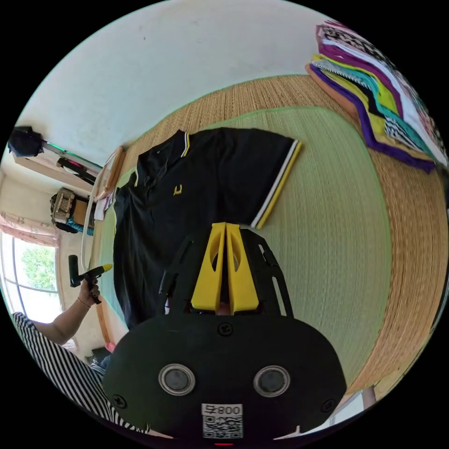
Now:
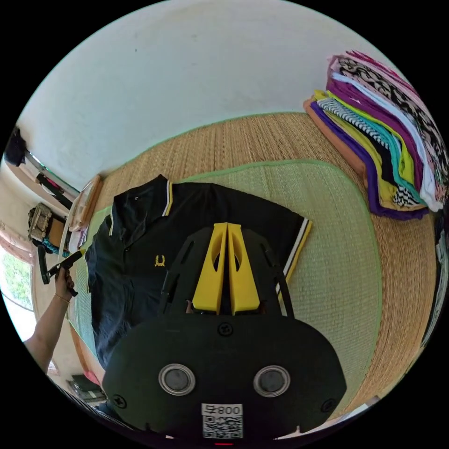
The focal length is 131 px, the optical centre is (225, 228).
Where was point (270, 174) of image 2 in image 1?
[270, 116]
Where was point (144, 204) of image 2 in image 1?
[165, 153]
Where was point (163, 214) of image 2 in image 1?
[182, 156]
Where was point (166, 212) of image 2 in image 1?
[184, 154]
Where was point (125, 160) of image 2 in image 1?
[145, 129]
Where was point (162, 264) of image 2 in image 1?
[179, 191]
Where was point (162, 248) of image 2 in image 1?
[180, 179]
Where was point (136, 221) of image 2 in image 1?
[159, 167]
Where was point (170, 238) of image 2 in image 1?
[187, 171]
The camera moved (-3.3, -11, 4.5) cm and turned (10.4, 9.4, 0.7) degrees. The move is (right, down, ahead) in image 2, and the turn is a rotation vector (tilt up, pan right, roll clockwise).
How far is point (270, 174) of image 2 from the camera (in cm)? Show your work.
Same point in image 1: (270, 116)
Lens distortion: too large to triangulate
Depth by eye ≈ 25.7 cm
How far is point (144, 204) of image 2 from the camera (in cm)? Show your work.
Same point in image 1: (165, 153)
Lens distortion: too large to triangulate
Depth by eye ≈ 32.9 cm
